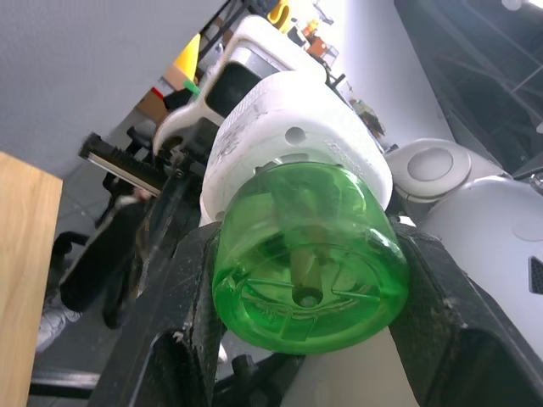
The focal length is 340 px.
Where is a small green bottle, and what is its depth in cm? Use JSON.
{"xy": [311, 275], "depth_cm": 7.0}
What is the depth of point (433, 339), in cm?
6.4
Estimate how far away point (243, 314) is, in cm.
7.4
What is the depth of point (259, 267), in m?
0.069
